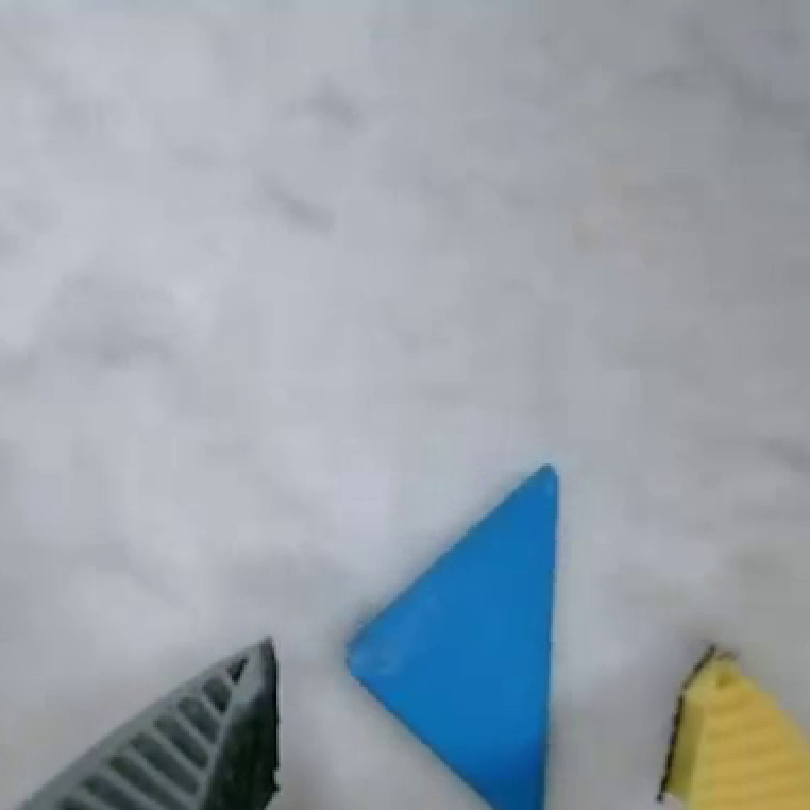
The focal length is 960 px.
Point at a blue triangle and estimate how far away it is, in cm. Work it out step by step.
Pixel: (453, 655)
Edge pixels: (349, 646), (549, 655)
Size in the image = √((549 − 349)² + (655 − 646)²) = 200 px
Physical size ≈ 2.4 cm
Distance = focal length × physical size / size in the image = 960 × 2.4 / 200 = 11.5 cm
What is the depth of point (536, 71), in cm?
9.8
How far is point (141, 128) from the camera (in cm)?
10.3
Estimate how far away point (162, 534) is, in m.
0.118
